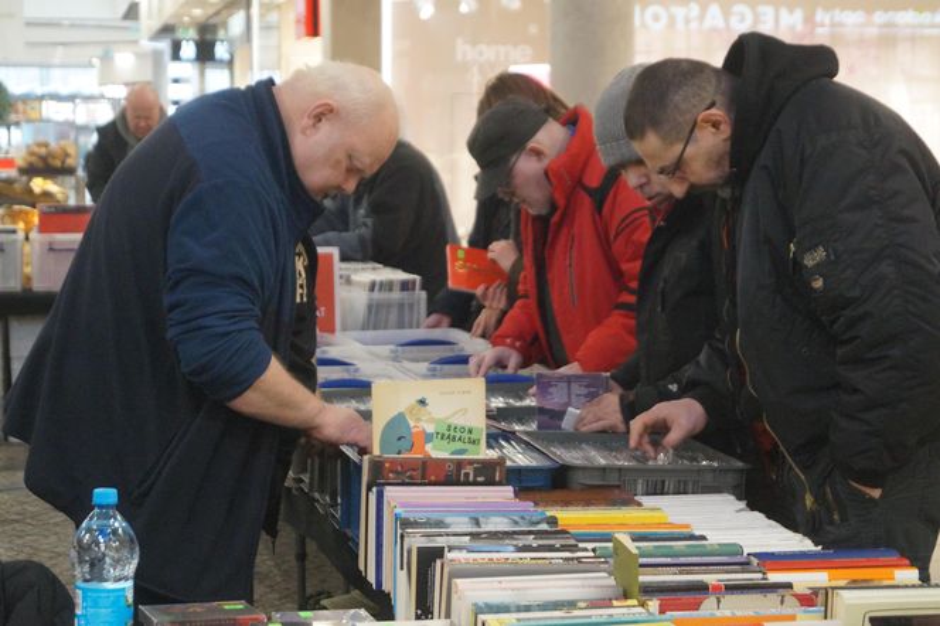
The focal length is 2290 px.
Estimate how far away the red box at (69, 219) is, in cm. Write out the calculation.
Endpoints: (38, 219), (90, 218)
Real span ≈ 26.2 cm
Span in the image = √((90 − 38)² + (219 − 218)²) = 52 px
Depth = focal length × real span ÷ span in the image = 2290 × 26.2 ÷ 52 = 1153.8 cm
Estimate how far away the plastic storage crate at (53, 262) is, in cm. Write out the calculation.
Endpoints: (55, 233), (55, 292)
Real span ≈ 29.7 cm
Span in the image = 292 − 233 = 59 px
Depth = focal length × real span ÷ span in the image = 2290 × 29.7 ÷ 59 = 1152.8 cm
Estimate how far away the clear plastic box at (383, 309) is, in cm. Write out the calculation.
Endpoints: (338, 306), (427, 306)
Real span ≈ 34.4 cm
Span in the image = 427 − 338 = 89 px
Depth = focal length × real span ÷ span in the image = 2290 × 34.4 ÷ 89 = 885.1 cm
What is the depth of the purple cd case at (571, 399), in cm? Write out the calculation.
Endpoints: (534, 385), (610, 385)
Real span ≈ 18.8 cm
Span in the image = 610 − 534 = 76 px
Depth = focal length × real span ÷ span in the image = 2290 × 18.8 ÷ 76 = 566.5 cm
